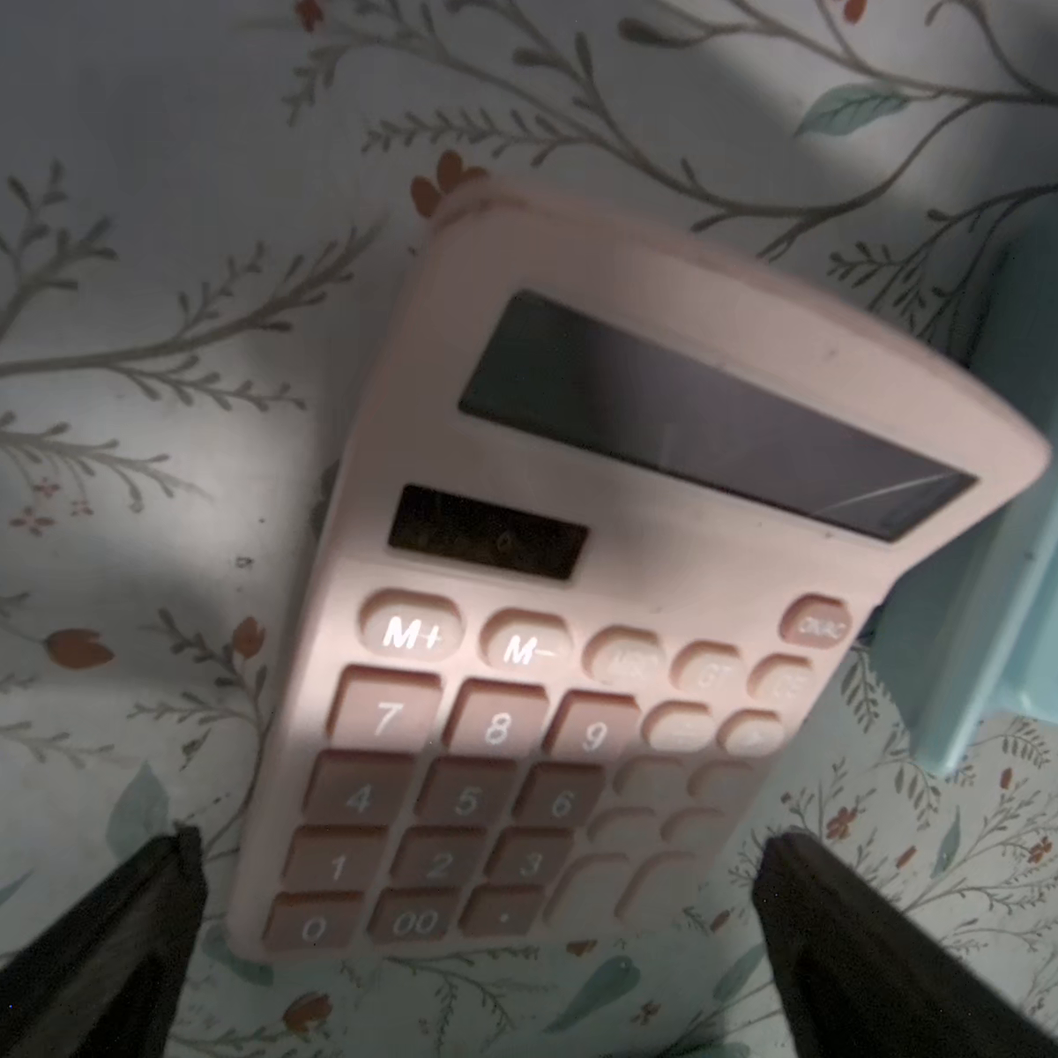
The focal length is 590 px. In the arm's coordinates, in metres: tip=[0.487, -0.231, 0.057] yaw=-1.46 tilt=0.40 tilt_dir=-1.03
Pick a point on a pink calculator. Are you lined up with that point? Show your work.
Pink calculator: at (587, 568)
Going straight down, the gripper lands at: (437, 789)
Gap right in the picture: about 0.026 m
Gap up in the picture: about 0.040 m
Picture right, in the arm's axes = (cos(yaw), sin(yaw)) = (cos(-1.46), sin(-1.46)) = (0.111, -0.994)
Picture up, in the arm's axes = (-sin(yaw), cos(yaw)) = (0.994, 0.111)
Move = gap right * picture right + gap up * picture up = 0.026 * (0.111, -0.994) + 0.040 * (0.994, 0.111) = (0.043, -0.021) m
New position = tip + move = (0.487, -0.231) + (0.043, -0.021) = (0.530, -0.252) m
Length of the move = sqrt(0.043^2 + (-0.021)^2) = 0.048 m
Lined up (within 0.02 m)? 0.048 >= 0.02, so no
